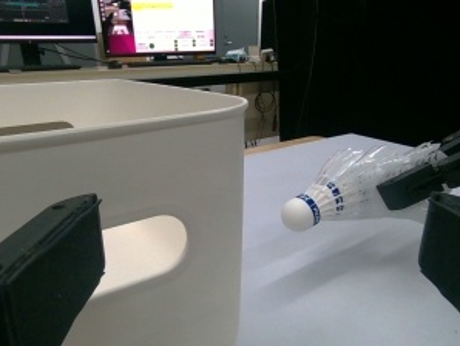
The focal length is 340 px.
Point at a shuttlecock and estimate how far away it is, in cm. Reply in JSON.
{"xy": [340, 196], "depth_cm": 25.8}
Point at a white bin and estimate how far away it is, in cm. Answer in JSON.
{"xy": [150, 153], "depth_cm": 12.1}
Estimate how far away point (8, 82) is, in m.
1.21
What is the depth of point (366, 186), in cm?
25.9
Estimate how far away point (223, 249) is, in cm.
15.9
